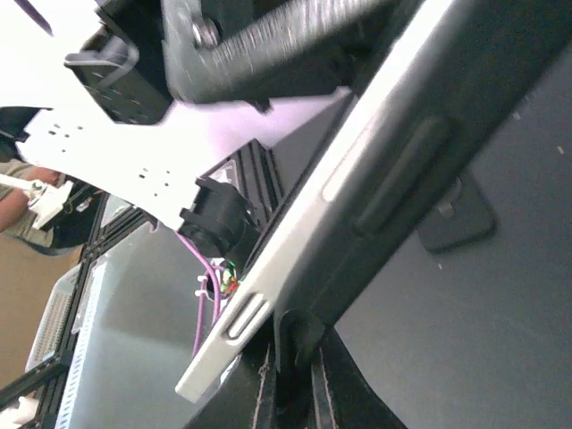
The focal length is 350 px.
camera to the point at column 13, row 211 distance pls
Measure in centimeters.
128.6 cm
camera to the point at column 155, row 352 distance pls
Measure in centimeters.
55.8 cm
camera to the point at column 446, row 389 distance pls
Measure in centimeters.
30.7 cm
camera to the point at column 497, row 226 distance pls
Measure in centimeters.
35.9 cm
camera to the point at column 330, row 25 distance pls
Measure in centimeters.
7.3 cm
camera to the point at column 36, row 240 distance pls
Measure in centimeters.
135.6 cm
